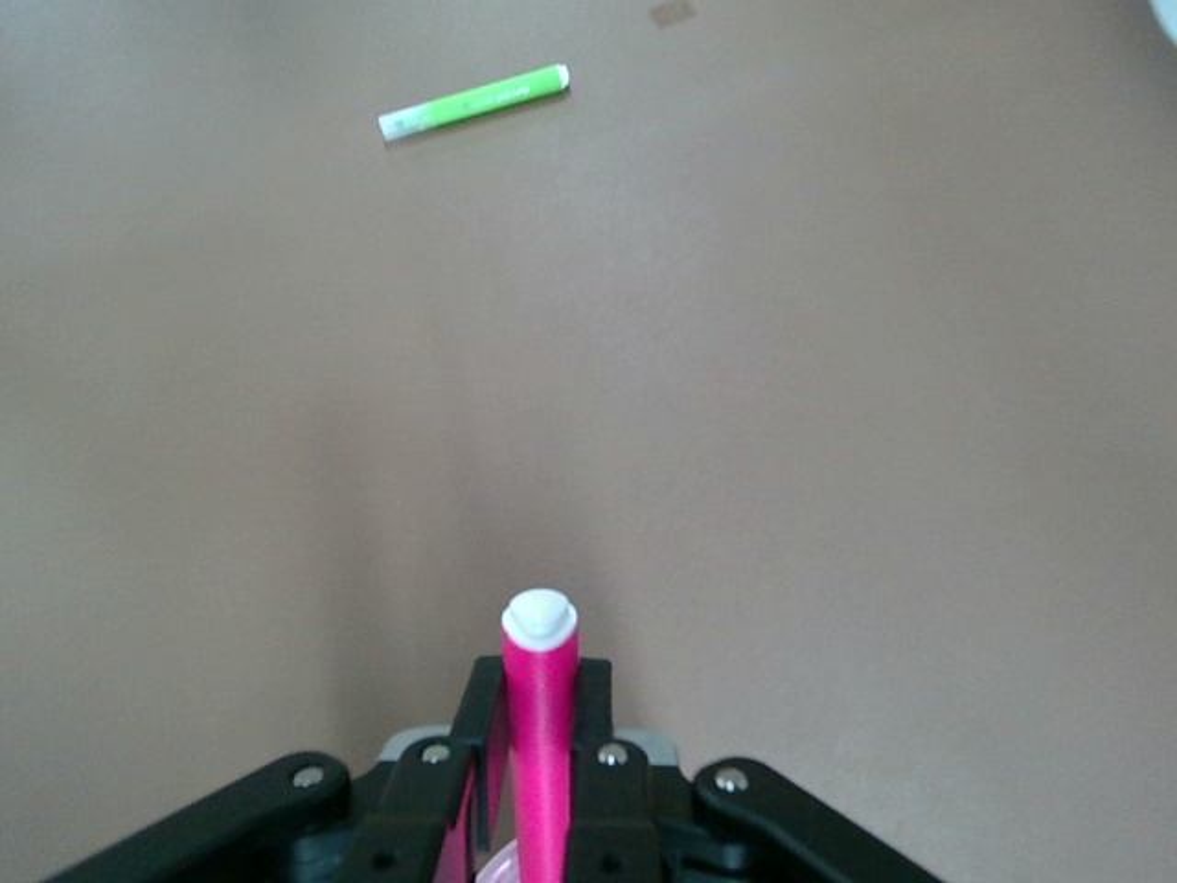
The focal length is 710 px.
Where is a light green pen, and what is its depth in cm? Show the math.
Position in the image: (545, 81)
Opposite edges: (380, 130), (567, 75)
Apparent size = sqrt((567 - 380)**2 + (130 - 75)**2) = 195 px
Physical size ~ 13.2 cm
Distance = focal length * physical size / apparent size = 710 * 13.2 / 195 = 48.1 cm
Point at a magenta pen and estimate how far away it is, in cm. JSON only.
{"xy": [541, 642], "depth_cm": 14.1}
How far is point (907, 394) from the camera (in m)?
0.36
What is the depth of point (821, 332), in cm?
38.2
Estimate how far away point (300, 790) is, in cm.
10.6
